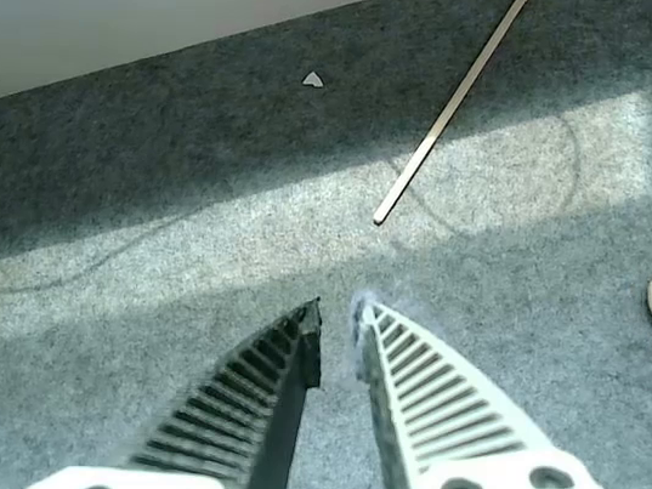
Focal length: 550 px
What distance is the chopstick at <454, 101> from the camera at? ~30.6 cm.
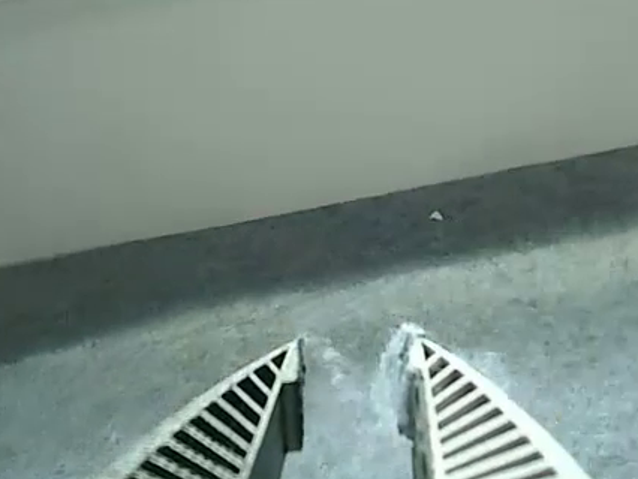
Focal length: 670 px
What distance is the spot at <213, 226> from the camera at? ~64.0 cm.
